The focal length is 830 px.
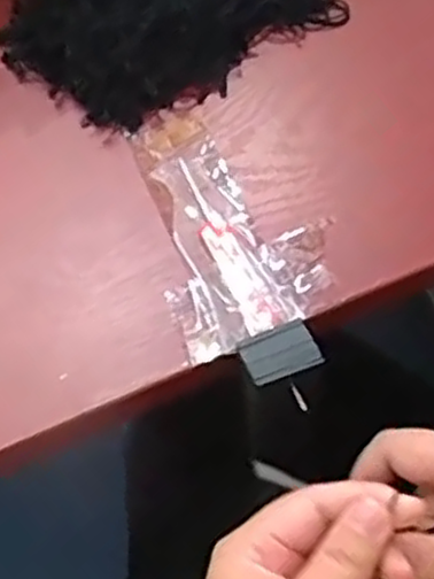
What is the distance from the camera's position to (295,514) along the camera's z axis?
33.3 cm

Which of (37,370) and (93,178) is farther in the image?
(93,178)

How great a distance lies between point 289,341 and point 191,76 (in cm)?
17.4

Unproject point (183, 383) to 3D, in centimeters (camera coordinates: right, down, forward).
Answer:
(-1.5, 4.1, 38.2)

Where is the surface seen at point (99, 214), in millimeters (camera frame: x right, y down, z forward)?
(-60, -39, 429)

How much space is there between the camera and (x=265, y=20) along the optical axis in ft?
1.567

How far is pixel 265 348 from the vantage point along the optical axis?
1.212 ft

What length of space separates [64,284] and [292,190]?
122mm

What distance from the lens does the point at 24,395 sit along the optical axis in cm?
38.9

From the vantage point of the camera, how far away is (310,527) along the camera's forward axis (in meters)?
0.330

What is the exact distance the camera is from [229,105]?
0.460 m

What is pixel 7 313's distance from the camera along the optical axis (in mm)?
410

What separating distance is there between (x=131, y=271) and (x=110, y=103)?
0.329 ft

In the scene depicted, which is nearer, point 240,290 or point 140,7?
point 240,290

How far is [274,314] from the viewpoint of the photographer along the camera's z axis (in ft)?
1.275

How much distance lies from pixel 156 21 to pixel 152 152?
0.240 ft

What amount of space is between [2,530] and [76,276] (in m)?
0.829

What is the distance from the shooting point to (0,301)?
16.29 inches

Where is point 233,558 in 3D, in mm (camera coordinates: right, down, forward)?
(7, 102, 331)

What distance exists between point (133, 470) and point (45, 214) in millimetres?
386
